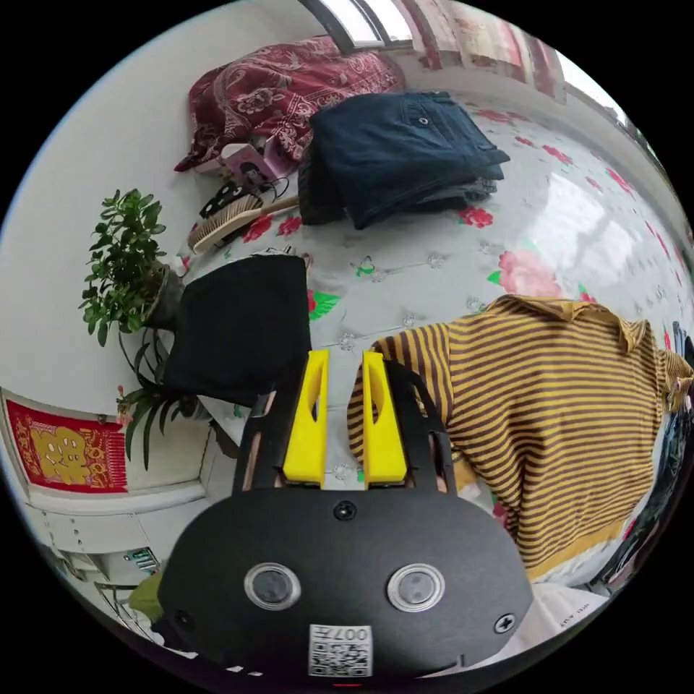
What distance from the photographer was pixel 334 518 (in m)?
0.04

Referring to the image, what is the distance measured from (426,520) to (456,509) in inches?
0.41

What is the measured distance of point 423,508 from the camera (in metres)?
0.05

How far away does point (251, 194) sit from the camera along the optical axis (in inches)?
19.37

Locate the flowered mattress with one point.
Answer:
[412,267]

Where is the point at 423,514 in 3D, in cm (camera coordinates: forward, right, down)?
(4.4, 2.1, 4.6)

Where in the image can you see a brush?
(224, 224)

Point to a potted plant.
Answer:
[126, 261]

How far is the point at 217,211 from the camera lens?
1.623 feet

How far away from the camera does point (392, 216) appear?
1.329 ft

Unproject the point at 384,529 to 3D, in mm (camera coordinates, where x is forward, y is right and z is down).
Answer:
(42, 9, 47)

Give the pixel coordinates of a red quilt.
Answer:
(281,79)

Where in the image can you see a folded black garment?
(242, 324)

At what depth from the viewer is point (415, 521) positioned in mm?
43

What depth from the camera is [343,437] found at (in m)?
0.34

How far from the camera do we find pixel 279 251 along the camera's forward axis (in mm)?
475
